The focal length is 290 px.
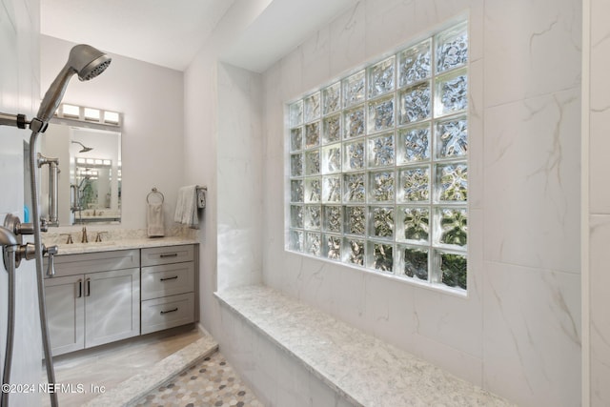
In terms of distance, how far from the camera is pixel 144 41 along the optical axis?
2.52 m

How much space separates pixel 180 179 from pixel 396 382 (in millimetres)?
2775

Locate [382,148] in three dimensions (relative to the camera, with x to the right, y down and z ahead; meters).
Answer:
(0.42, -0.30, 1.54)

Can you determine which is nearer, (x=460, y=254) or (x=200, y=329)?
(x=460, y=254)

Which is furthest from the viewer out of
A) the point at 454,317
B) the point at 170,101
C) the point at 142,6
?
the point at 170,101

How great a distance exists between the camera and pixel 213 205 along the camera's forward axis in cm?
237

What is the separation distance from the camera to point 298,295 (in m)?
2.08

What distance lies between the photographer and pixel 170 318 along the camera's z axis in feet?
8.52

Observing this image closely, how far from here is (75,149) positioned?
8.61 ft

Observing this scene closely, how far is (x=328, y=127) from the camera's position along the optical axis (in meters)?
1.90

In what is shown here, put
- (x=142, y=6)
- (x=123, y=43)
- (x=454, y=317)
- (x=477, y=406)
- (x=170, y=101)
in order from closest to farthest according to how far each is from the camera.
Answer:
(x=477, y=406) < (x=454, y=317) < (x=142, y=6) < (x=123, y=43) < (x=170, y=101)

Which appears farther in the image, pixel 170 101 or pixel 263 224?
pixel 170 101

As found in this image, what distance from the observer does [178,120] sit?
310 centimetres

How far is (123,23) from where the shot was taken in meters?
2.27

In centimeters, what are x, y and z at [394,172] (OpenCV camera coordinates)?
(45, -16, 147)

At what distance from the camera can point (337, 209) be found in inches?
72.1

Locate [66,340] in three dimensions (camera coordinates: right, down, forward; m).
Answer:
(-1.78, 1.02, 2.14)

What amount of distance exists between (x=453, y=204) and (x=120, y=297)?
8.41 ft

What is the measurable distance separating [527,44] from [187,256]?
2.71 m

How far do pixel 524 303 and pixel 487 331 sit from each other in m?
0.18

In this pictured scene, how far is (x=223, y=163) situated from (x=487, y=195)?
1842 millimetres

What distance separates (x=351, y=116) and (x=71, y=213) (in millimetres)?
2620

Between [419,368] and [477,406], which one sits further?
[419,368]
